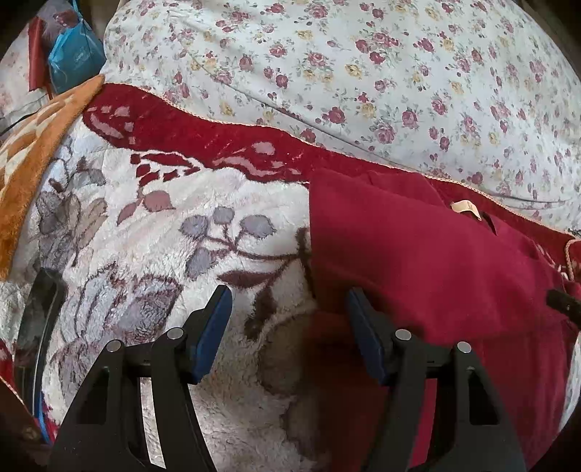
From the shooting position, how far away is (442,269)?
128 mm

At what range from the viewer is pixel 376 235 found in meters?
0.139

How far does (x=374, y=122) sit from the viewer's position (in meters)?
0.271

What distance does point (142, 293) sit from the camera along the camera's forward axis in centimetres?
12.2

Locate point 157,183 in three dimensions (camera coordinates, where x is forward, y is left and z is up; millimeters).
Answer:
(230, 156, 66)

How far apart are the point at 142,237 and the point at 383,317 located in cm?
19.2

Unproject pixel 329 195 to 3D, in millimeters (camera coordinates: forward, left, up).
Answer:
(168, -32, 33)

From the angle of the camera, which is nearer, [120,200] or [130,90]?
[120,200]

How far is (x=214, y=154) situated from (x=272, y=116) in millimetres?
109

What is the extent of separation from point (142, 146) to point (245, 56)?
0.686 ft

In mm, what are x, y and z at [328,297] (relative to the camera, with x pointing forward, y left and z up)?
(131, -25, -36)

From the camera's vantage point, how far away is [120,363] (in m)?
0.055

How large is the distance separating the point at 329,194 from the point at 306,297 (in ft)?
0.262

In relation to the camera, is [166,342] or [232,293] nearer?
[166,342]

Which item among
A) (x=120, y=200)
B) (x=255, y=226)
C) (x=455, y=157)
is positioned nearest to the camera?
(x=255, y=226)

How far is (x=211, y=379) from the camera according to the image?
0.102 m

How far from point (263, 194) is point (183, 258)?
9.5cm

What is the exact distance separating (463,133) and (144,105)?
0.507 metres

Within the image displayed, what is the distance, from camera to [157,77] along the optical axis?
28.9 centimetres

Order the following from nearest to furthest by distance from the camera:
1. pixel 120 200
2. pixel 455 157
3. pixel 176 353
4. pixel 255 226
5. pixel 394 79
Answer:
1. pixel 176 353
2. pixel 255 226
3. pixel 120 200
4. pixel 394 79
5. pixel 455 157

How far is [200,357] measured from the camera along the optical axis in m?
0.071

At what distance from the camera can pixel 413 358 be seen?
0.196 ft

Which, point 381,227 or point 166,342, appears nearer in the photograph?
point 166,342
